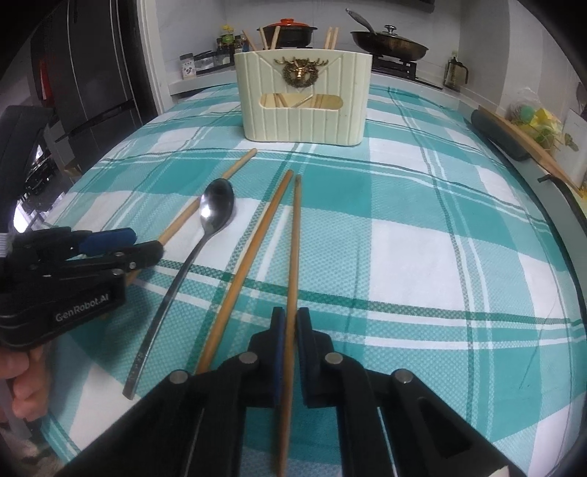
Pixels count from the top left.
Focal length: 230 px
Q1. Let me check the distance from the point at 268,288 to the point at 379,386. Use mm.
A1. 90

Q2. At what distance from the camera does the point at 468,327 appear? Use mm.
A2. 112

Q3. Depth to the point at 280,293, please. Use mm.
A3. 138

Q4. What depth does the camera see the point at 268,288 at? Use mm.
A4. 140

